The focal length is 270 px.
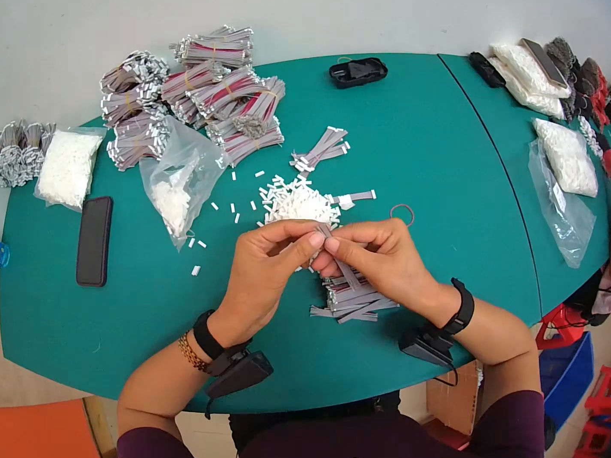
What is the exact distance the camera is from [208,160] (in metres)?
0.307

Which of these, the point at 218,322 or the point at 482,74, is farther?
the point at 482,74

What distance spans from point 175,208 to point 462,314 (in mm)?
392

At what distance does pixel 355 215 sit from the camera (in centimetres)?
36.7

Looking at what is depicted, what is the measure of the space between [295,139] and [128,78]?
316 millimetres

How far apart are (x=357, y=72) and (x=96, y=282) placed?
591mm

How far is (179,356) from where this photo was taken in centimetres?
23.5

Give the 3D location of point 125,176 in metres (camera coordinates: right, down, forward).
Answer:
(-0.315, -0.089, 0.382)

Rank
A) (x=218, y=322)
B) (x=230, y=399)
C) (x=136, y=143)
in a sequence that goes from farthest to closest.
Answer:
1. (x=136, y=143)
2. (x=230, y=399)
3. (x=218, y=322)

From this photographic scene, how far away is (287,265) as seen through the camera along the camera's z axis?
0.234 metres

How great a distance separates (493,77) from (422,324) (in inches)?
23.75

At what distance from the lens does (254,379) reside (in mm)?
217

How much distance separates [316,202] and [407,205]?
0.440ft

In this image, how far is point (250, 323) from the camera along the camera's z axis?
23.5 centimetres

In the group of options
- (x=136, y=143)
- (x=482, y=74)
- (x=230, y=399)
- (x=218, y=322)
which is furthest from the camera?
(x=482, y=74)

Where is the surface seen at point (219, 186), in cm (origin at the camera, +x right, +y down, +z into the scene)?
(-12.9, -6.4, 38.2)

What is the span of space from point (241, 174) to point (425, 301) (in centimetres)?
30.3

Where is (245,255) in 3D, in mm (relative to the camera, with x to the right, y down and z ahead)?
(-56, 26, 244)

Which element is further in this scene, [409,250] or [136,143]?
[136,143]

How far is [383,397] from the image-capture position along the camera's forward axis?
45.9 cm

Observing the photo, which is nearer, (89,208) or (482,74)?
(89,208)

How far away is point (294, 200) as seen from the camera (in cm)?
35.9

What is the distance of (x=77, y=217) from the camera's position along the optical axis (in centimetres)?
35.8
